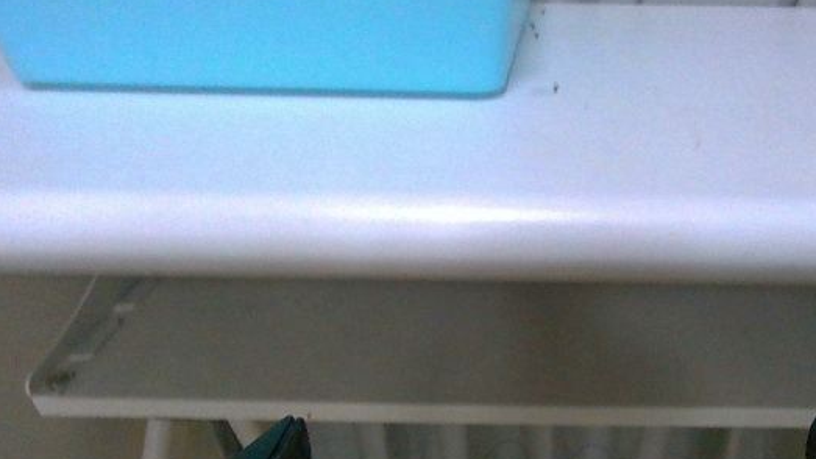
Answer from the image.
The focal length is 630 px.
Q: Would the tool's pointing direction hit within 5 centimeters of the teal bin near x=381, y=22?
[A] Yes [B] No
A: B
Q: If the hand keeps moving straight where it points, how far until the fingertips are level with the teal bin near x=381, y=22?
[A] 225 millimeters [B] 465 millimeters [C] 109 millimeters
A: A
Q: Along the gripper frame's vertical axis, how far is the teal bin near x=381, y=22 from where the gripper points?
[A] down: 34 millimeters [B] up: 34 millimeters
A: B
